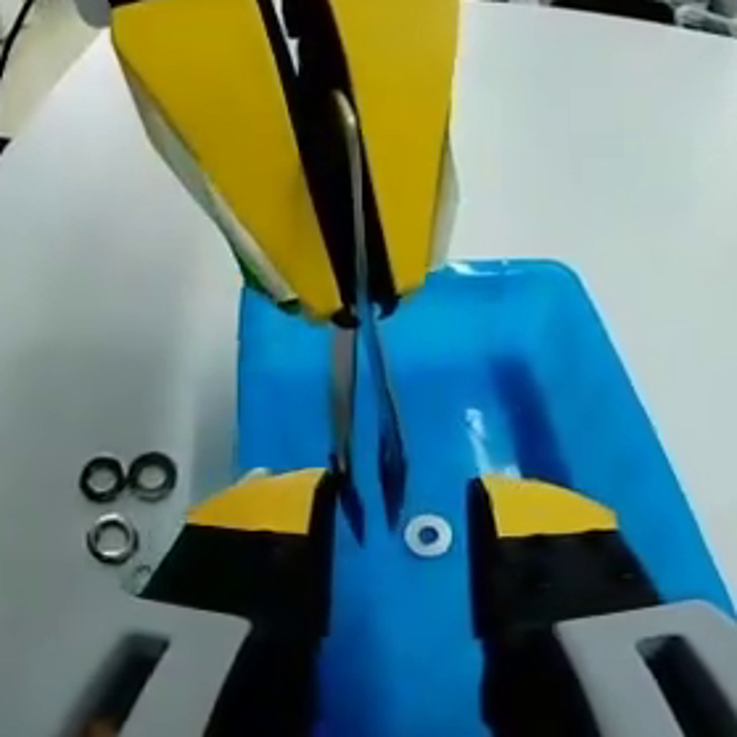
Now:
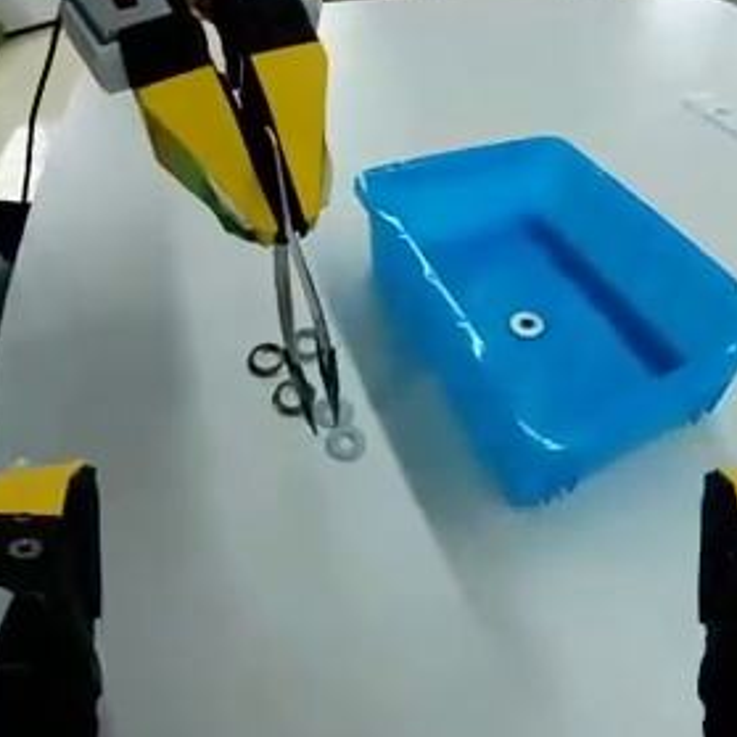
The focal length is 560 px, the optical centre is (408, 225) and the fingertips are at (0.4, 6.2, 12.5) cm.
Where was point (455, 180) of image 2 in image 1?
[440, 301]
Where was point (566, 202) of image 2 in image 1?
[553, 353]
